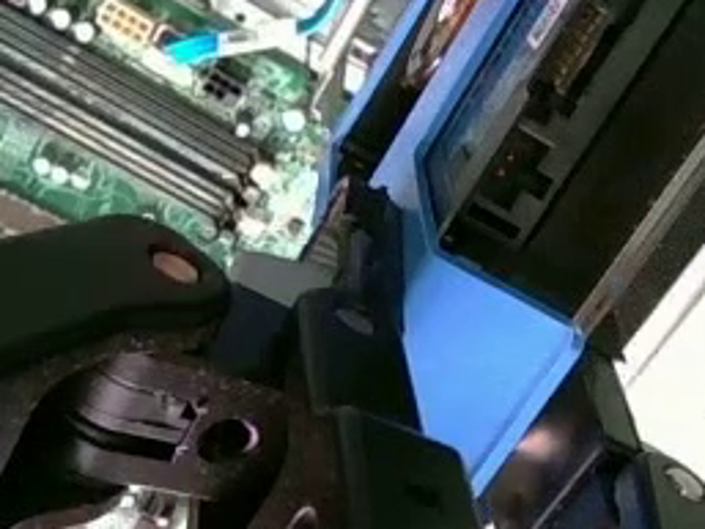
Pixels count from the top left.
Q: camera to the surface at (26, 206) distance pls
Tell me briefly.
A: The surface at (26, 206) is at a depth of 0.44 m.
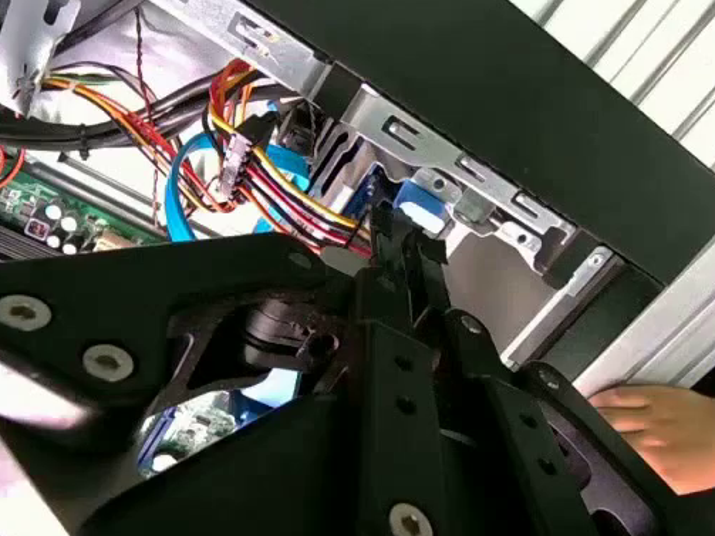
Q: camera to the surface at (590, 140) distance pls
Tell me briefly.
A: The surface at (590, 140) is at a depth of 0.16 m.
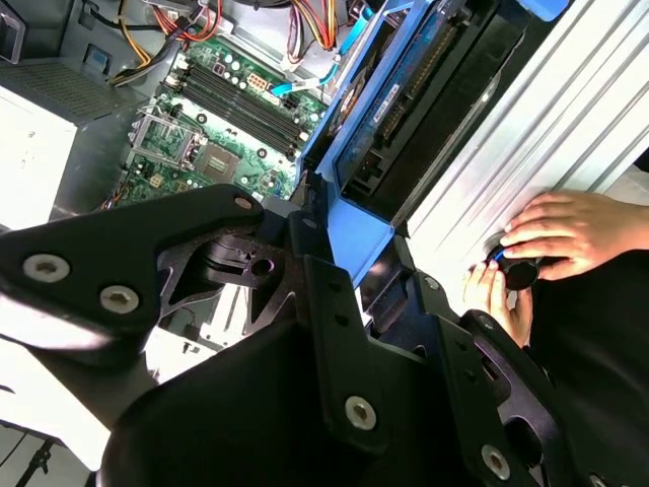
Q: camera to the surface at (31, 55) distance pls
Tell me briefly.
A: The surface at (31, 55) is at a depth of 0.37 m.
